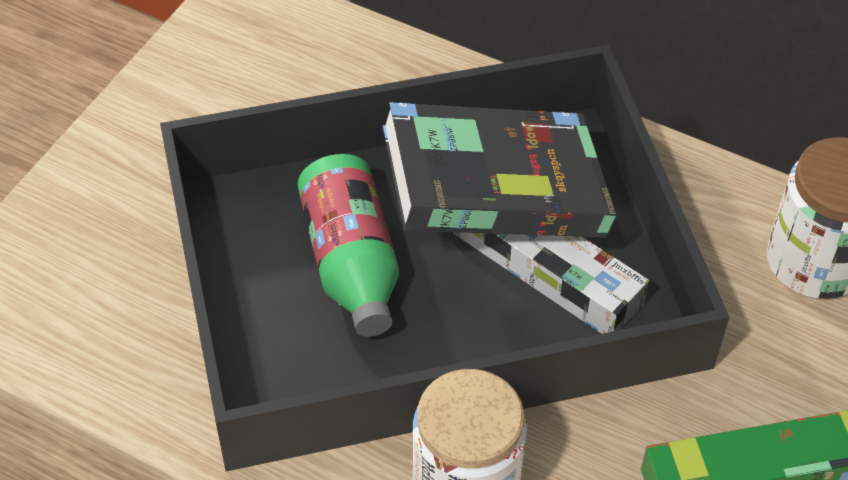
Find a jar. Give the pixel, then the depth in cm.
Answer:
(469, 429), 105.4 cm

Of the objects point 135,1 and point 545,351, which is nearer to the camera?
point 545,351

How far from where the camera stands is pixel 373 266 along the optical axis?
47.34 inches

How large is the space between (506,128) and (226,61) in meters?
0.318

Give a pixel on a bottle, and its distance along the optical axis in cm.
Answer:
(350, 239), 121.1 cm

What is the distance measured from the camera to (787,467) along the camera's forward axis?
112.1 centimetres

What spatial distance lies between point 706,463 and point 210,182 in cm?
49.9

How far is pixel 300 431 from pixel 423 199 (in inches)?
7.95

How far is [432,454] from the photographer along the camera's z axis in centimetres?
106.0

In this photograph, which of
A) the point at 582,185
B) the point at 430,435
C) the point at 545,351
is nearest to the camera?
the point at 430,435

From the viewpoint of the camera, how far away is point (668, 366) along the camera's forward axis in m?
1.197

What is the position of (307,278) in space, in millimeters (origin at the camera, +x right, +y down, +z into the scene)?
(-98, 32, 1265)

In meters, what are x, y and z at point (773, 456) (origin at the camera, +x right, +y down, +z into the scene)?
(0.262, 0.163, 1.127)

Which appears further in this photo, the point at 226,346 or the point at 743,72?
the point at 743,72

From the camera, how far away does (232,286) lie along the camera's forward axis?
4.132 ft

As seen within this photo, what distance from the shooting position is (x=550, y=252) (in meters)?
1.237

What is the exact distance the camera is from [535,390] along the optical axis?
117.5 cm

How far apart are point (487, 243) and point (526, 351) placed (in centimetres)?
15.4

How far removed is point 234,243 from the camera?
1287mm
